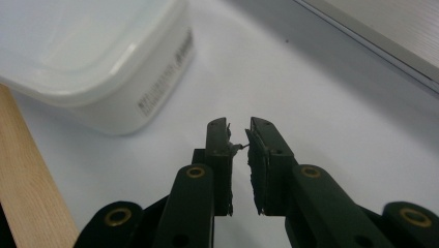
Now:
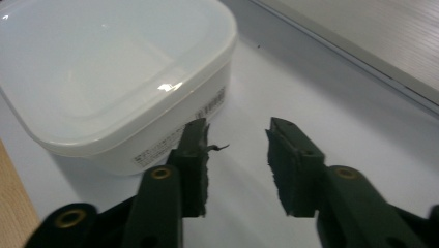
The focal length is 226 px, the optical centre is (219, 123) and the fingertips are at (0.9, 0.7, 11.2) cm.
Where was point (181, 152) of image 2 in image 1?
[211, 151]
